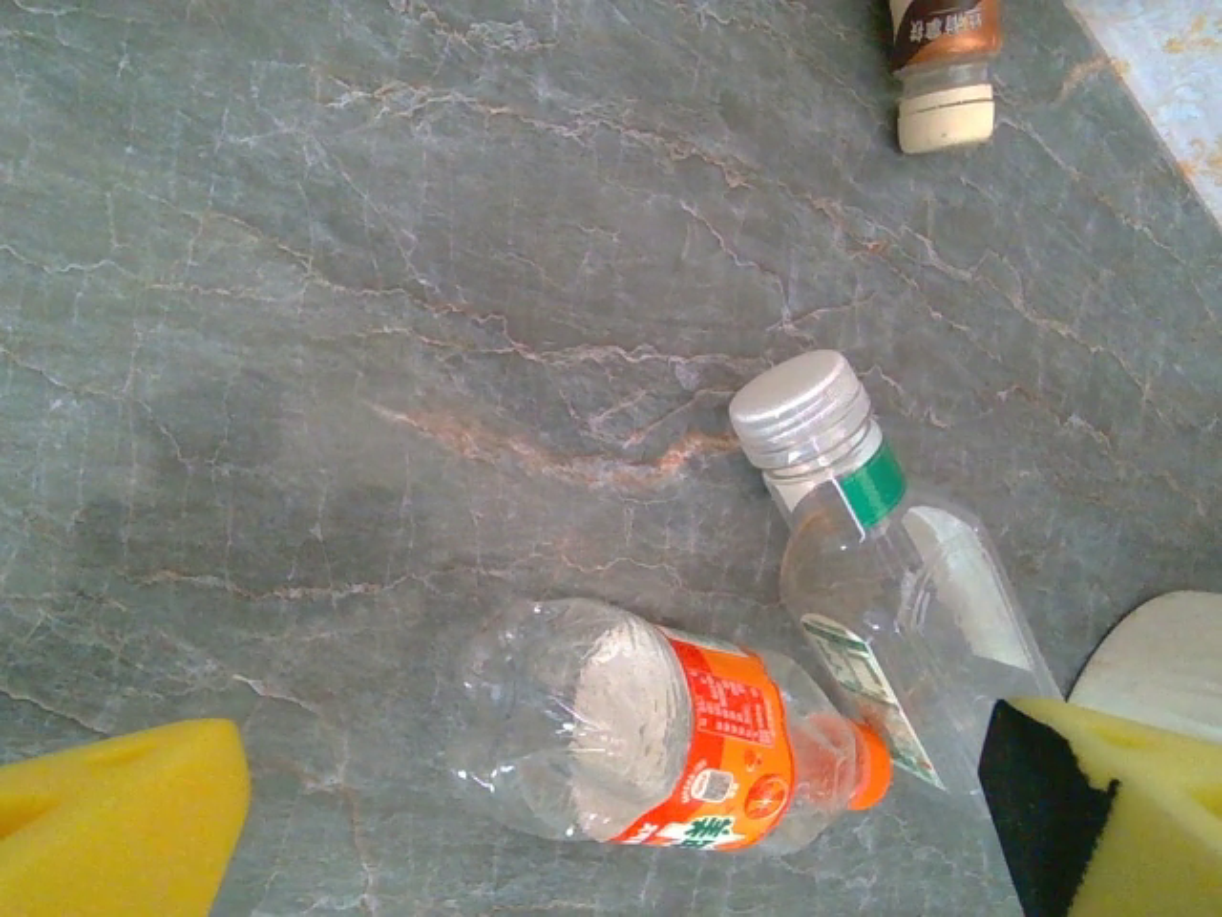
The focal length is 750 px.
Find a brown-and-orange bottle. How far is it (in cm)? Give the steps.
Pixel: (948, 39)
Edge pixels: (898, 76), (988, 74)
Size in the image = √((988 - 898)² + (76 - 74)²) = 90 px
Physical size ≈ 3.0 cm
Depth = focal length × physical size / size in the image = 750 × 3.0 / 90 = 25.0 cm
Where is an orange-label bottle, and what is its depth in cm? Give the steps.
Pixel: (732, 793)
Edge pixels: (696, 846), (740, 650)
Size in the image = √((740 - 696)² + (846 - 650)²) = 201 px
Physical size ≈ 5.5 cm
Depth = focal length × physical size / size in the image = 750 × 5.5 / 201 = 20.5 cm
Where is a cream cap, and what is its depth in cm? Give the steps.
Pixel: (940, 119)
Edge pixels: (941, 90), (951, 146)
Size in the image = √((951 - 941)² + (146 - 90)²) = 57 px
Physical size ≈ 2.0 cm
Depth = focal length × physical size / size in the image = 750 × 2.0 / 57 = 26.3 cm
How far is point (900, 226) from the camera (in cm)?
29.3
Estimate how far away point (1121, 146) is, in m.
0.36
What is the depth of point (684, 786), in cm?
18.9
